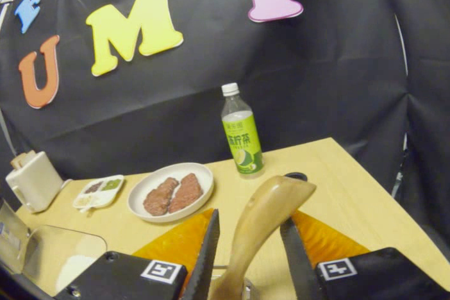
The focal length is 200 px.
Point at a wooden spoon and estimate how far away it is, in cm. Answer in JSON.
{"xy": [254, 229], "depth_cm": 10.1}
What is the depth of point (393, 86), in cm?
56.2
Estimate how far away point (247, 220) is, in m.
0.105
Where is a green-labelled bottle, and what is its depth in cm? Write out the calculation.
Position in the image: (241, 131)
Endpoints: (224, 132), (255, 125)
Size in the image = √((255 − 224)² + (132 − 125)²) = 32 px
Real size ≈ 5.8 cm
Distance from the camera = focal length × real size ÷ size in the image = 200 × 5.8 ÷ 32 = 36.2 cm
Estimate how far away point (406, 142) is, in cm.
63.9
